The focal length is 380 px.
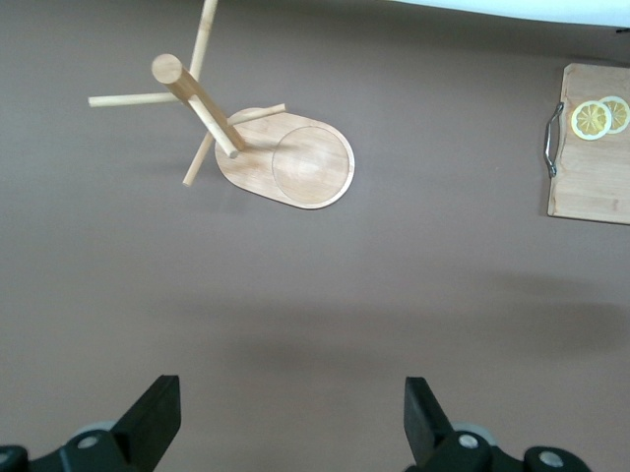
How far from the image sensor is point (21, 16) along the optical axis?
581 millimetres

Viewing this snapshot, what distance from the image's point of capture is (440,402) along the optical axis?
0.61 meters

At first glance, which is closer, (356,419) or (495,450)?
(495,450)

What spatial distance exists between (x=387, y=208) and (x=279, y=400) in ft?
1.15

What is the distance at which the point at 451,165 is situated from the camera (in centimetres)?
59.9

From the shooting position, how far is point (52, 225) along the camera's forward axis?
0.59m

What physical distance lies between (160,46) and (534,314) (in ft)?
2.38

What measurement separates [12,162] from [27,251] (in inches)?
5.50

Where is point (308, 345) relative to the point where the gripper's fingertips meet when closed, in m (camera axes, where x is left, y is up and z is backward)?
(0.005, -0.106, -0.442)

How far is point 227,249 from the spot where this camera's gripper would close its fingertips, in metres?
0.46

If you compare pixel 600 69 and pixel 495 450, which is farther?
pixel 600 69

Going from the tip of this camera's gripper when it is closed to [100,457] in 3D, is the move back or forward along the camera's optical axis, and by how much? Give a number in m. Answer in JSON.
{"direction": "back", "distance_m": 0.067}

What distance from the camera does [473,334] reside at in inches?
23.97

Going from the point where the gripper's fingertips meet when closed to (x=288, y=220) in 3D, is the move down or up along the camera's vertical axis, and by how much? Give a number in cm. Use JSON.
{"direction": "up", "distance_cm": 9.3}

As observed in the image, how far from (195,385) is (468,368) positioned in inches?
17.24

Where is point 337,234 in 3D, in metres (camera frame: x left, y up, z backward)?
(-0.030, 0.009, -0.601)

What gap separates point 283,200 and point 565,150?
44.3cm

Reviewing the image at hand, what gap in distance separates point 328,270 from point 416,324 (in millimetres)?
166

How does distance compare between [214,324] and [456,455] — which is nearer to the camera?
[456,455]

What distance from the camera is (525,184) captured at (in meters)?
0.60

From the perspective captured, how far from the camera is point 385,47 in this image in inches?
23.26

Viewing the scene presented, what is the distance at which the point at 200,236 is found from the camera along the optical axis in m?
0.60

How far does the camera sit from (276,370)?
607mm

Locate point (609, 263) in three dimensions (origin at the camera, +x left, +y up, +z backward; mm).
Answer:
(-468, -37, -607)

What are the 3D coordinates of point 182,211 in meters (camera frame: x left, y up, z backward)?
(0.212, 0.044, -0.597)
